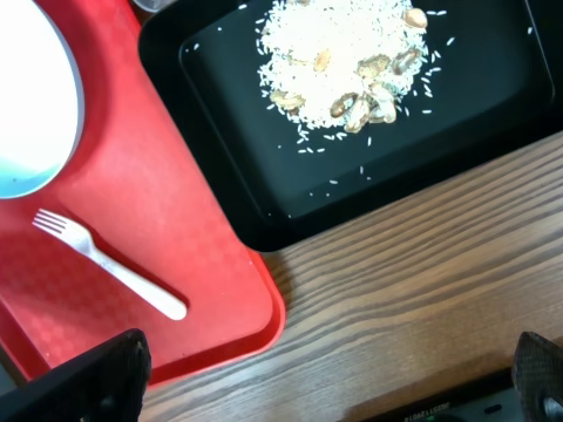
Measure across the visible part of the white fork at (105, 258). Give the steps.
True size ≈ 16.6 cm
Edge pixels: (38, 212), (186, 313)
Apparent size = √((186 − 38)² + (313 − 212)²) = 179 px
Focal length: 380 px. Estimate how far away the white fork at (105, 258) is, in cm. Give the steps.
Depth = focal length × true size / apparent size = 380 × 16.6 / 179 = 35.2 cm
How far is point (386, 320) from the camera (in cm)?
34.7
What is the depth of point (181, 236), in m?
0.342
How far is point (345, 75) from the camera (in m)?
0.283
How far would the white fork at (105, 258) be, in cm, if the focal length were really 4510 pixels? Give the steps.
Depth = focal length × true size / apparent size = 4510 × 16.6 / 179 = 418.2 cm
